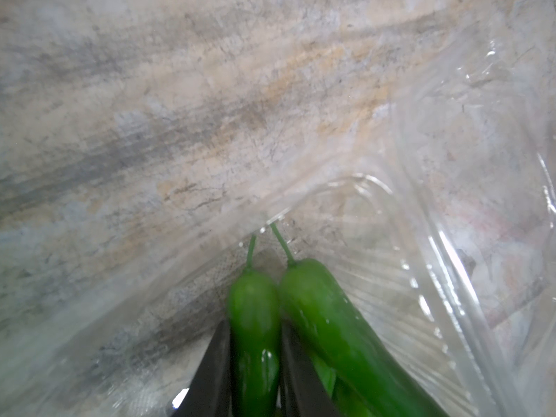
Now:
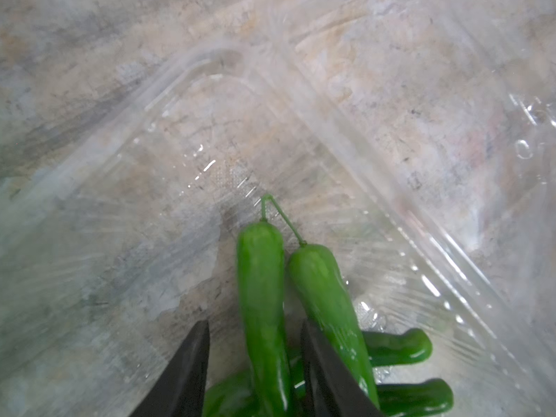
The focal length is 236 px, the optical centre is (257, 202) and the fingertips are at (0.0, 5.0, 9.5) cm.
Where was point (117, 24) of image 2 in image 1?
[120, 60]
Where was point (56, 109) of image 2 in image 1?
[29, 159]
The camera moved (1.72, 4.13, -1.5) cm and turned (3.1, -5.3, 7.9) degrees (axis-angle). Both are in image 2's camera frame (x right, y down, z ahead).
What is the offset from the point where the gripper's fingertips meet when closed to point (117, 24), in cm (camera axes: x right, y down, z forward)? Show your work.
Match in image 1: (120, 60)
Lens distortion: small
Without the rotation = (120, 60) rotated by (-3.1, 5.3, -7.9) degrees = (135, 100)
Disparity in y = 100 - 24 = 76 px
Pixels from centre = 100 - 202 = -102 px
Depth = (focal length * move down - pixels from centre * move ahead) / disparity = (236 * 4.13 - (-102) * (-1.5)) / 76 = (974.68 - 153) / 76 = 821.68 / 76 = 10.8 cm
Right of the camera ~ -6.4 cm
Down from the camera ~ -7.6 cm
From the fingertips = (right, down, depth) - fingertips = (-6.4, -7.6, 10.8) - (0.0, 5.0, 9.5) = (-6.4, -12.6, 1.3) cm
Would closing now pinch that exact spot? no
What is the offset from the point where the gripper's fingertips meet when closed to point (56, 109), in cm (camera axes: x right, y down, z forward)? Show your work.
Match in image 1: (29, 159)
Lens distortion: small
Without the rotation = (29, 159) rotated by (-3.1, 5.3, -7.9) degrees = (66, 202)
Disparity in y = 202 - 109 = 93 px
Pixels from centre = 202 - 202 = 0 px
Depth = (focal length * move down - pixels from centre * move ahead) / disparity = (236 * 4.13 - 0 * (-1.5)) / 93 = (974.68 - 0) / 93 = 974.68 / 93 = 10.5 cm
Right of the camera ~ -9.0 cm
Down from the camera ~ -3.9 cm
From the fingertips = (right, down, depth) - fingertips = (-9.0, -3.9, 10.5) - (0.0, 5.0, 9.5) = (-9.0, -8.9, 1.0) cm
Would closing now pinch that exact spot? no
